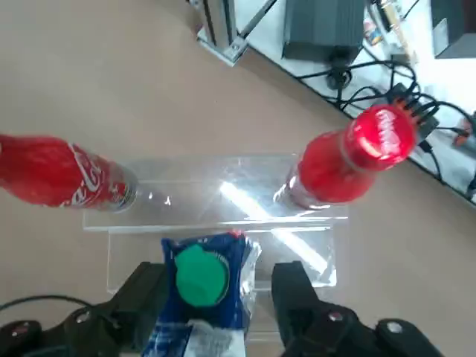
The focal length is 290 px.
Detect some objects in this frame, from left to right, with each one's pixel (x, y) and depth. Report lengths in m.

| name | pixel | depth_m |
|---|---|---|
| red Coca-Cola bottle | [47, 171] | 0.185 |
| metal frame post | [219, 34] | 0.453 |
| clear plastic shelf | [237, 192] | 0.306 |
| dark gray box | [329, 31] | 0.439 |
| red Coca-Cola bottle | [339, 166] | 0.162 |
| black power strip | [425, 122] | 0.448 |

